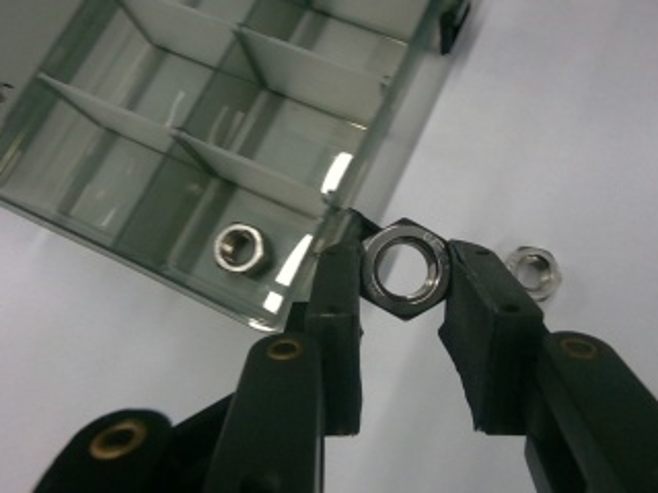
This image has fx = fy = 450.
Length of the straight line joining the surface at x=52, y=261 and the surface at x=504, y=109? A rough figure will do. About 8 inches
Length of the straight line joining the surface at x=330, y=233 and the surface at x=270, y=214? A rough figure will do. About 2 inches
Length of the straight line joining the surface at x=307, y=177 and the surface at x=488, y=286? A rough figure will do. About 6 inches
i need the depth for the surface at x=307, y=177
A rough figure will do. About 8 inches
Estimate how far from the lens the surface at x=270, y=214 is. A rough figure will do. About 8 inches
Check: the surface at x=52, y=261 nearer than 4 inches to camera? No
